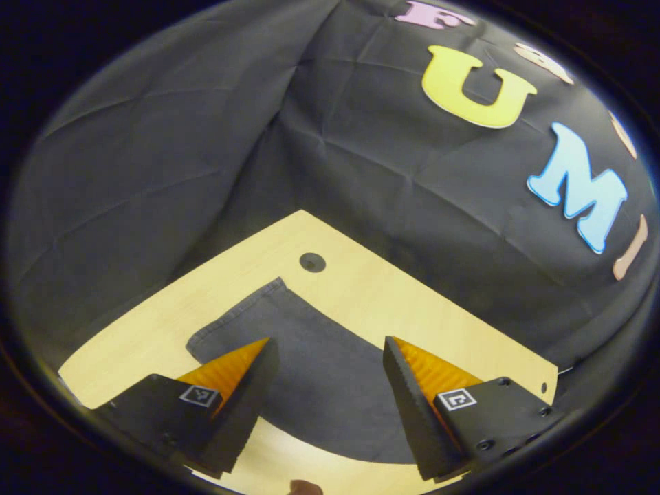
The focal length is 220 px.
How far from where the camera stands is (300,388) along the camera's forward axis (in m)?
0.255

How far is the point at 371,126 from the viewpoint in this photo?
59.5 centimetres

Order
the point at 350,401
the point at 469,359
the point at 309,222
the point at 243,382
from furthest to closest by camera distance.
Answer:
1. the point at 309,222
2. the point at 469,359
3. the point at 350,401
4. the point at 243,382

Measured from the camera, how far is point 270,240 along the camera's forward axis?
49.7cm

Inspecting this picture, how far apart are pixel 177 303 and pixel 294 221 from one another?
1.231 ft

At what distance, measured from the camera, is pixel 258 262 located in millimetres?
436

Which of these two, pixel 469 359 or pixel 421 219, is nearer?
pixel 469 359

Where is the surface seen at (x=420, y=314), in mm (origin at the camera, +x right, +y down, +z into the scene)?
(200, 168, 433)

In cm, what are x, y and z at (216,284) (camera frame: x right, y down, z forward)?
(-21.2, 7.9, 36.5)

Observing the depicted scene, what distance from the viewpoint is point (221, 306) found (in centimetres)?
33.5

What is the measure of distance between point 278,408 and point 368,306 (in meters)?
0.277

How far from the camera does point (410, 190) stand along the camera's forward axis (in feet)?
1.971

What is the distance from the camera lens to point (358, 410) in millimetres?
238

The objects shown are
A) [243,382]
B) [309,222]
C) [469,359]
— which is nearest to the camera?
[243,382]

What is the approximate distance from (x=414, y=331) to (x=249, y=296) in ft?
1.099

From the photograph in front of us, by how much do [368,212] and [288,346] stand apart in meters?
0.555

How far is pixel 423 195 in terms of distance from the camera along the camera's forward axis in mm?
581

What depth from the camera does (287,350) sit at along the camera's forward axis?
0.305 meters

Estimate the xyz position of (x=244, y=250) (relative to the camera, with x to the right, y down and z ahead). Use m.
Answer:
(-0.187, 0.007, 0.451)

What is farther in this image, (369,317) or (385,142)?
(385,142)

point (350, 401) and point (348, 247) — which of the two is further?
point (348, 247)

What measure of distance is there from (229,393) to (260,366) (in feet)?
0.115

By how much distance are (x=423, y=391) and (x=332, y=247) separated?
467 millimetres
